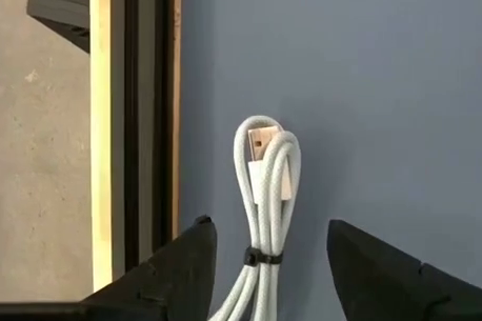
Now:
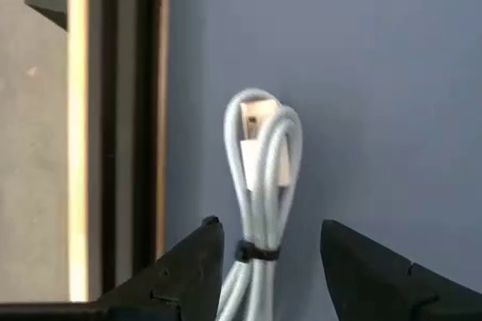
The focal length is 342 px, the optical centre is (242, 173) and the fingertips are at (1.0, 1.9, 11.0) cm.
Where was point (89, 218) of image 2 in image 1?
[117, 227]
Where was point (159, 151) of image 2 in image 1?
[175, 159]
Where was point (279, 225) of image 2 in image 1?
[281, 233]
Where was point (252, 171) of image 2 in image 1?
[258, 187]
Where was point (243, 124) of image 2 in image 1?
[250, 148]
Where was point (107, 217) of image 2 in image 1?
[131, 224]
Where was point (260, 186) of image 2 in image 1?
[265, 201]
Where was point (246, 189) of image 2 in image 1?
[253, 204]
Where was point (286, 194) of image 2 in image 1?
[288, 206]
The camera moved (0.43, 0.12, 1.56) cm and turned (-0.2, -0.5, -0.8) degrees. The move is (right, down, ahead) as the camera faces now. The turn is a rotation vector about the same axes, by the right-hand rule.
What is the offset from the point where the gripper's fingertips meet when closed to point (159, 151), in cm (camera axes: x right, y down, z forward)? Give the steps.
Match in image 1: (175, 159)
Lens distortion: small
With the camera's turn undone = (175, 159) rotated by (0.2, 0.5, 0.8) degrees = (178, 157)
Shift in x = 178 - 159 = 19 px
Pixels from centre = 178 - 242 = -64 px
Depth = (focal length × move right - pixels from centre × move ahead) / shift = (342 × 0.43 - (-64) × 1.56) / 19 = (147.06 - (-99.84)) / 19 = 246.9 / 19 = 13.0 cm
Right of the camera = (x - centre x) × depth / focal length = (159 - 242) × 13.0 / 342 = -3.2 cm
Down from the camera = (y - centre y) × depth / focal length = (151 - 173) × 13.0 / 342 = -0.8 cm
From the fingertips = (right, down, depth) - fingertips = (-3.2, -0.8, 13.0) - (1.0, 1.9, 11.0) = (-4.2, -2.7, 2.0) cm
Between the fingers? no
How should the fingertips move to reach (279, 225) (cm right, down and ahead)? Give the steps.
Match in image 1: (281, 233)
Lens distortion: small
With the camera's turn undone = (281, 233) rotated by (0.2, 0.5, 0.8) degrees = (283, 232)
Shift in y = 232 - 225 = 7 px, too small to triangulate
Depth by eye ≈ 10.2 cm
Right of the camera = (x - centre x) × depth / focal length = (279 - 242) × 10.2 / 342 = 1.1 cm
Down from the camera = (y - centre y) × depth / focal length = (225 - 173) × 10.2 / 342 = 1.6 cm
From the fingertips = (right, down, depth) - fingertips = (1.1, 1.6, 10.2) - (1.0, 1.9, 11.0) = (0.1, -0.3, -0.8) cm
Between the fingers? yes
